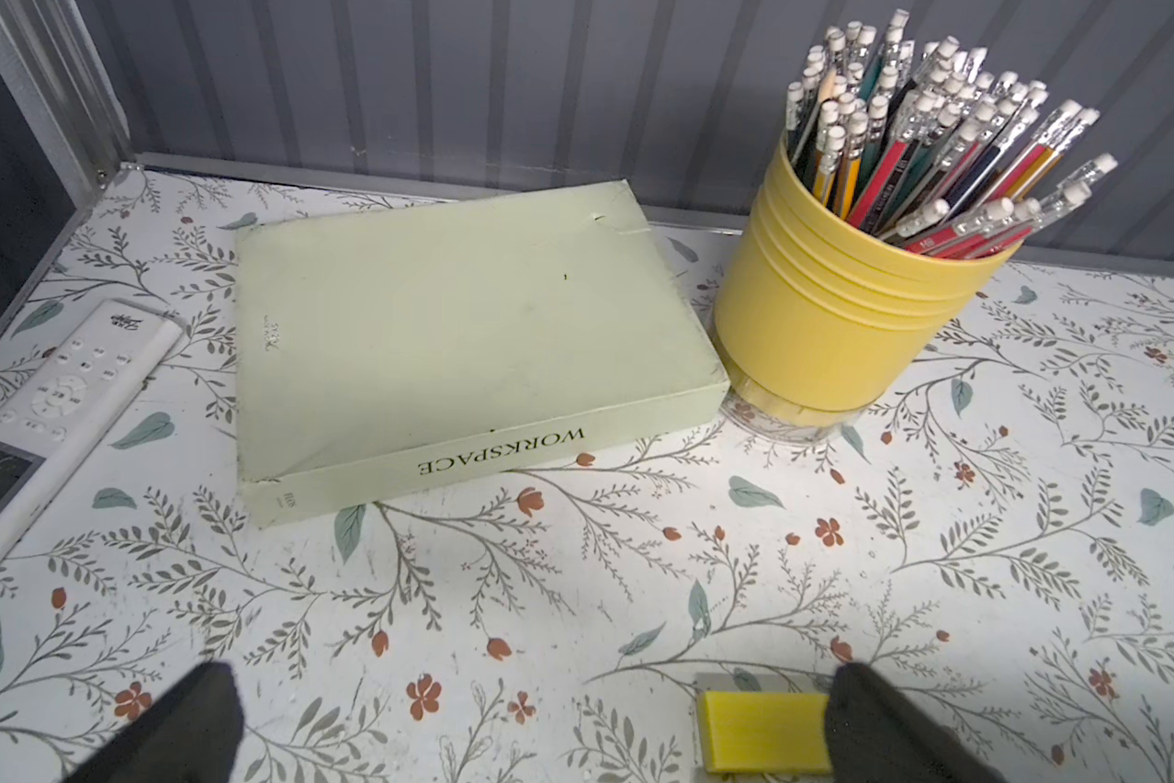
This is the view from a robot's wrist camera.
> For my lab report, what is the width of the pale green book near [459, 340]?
about 6.9in
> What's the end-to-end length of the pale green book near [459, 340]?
about 10.4in
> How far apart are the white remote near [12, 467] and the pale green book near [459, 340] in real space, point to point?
about 9.3in
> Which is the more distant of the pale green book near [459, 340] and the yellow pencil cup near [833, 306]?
the pale green book
